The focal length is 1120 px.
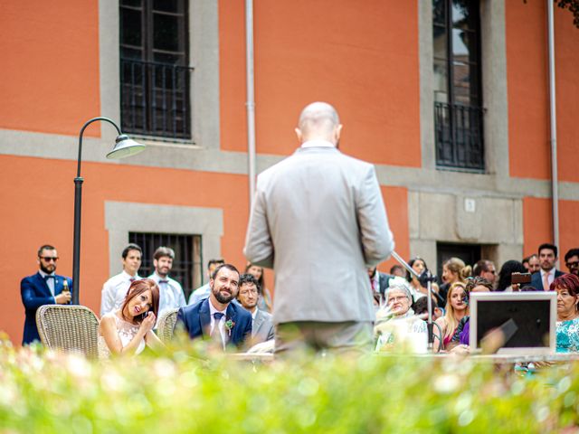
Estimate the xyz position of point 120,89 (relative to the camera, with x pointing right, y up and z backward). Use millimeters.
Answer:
(-1959, 1486, -12984)

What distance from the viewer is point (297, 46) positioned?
1409cm

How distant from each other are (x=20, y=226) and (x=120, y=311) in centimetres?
431

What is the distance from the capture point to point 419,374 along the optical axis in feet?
11.8

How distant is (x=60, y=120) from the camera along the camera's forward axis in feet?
40.2

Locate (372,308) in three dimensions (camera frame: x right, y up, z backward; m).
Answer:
(0.36, -0.40, -4.93)

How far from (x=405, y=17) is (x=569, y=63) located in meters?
3.06

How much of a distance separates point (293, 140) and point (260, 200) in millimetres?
9018

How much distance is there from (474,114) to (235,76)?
4.17m

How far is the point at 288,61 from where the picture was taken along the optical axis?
14.0 meters

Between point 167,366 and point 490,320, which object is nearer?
point 167,366

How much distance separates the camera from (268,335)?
26.9 ft

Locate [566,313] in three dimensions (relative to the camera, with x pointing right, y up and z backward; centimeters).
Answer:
(198, -69, -797)

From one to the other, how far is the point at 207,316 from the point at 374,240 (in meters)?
3.17

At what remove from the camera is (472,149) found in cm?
1602

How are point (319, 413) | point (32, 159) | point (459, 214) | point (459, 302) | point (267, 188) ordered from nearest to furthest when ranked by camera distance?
point (319, 413)
point (267, 188)
point (459, 302)
point (32, 159)
point (459, 214)

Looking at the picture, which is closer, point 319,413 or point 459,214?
point 319,413

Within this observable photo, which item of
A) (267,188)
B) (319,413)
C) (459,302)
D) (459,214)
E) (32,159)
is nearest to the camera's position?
(319,413)

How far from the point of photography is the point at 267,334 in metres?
8.22

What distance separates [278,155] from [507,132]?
13.0 feet

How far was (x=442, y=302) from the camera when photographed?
11.6 meters

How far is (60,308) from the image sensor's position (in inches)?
314

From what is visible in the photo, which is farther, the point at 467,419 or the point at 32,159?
the point at 32,159
